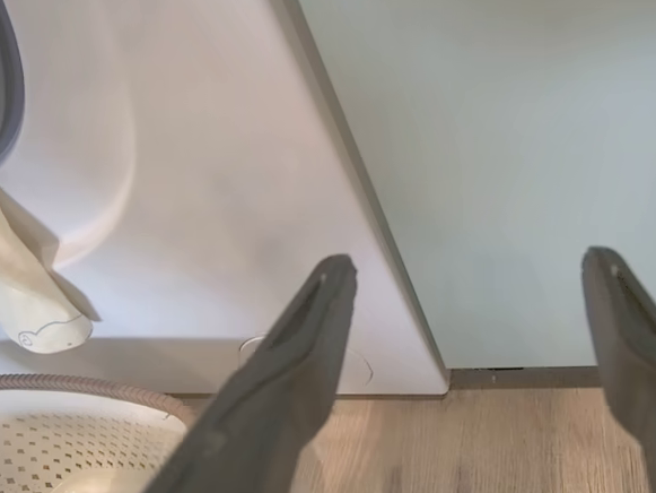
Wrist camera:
Estimate the distance from the camera to the spot at pixel x=491, y=66.
A. 38cm
B. 22cm
B
What's the camera depth reading for the spot at pixel x=544, y=214?
A. 9cm
B. 28cm
C. 16cm
B
distance camera the spot at pixel x=290, y=65
A. 25cm
B. 49cm
A
Work out how far the spot at pixel x=94, y=191 is from the camera's viewpoint.
A. 39cm
B. 19cm
A
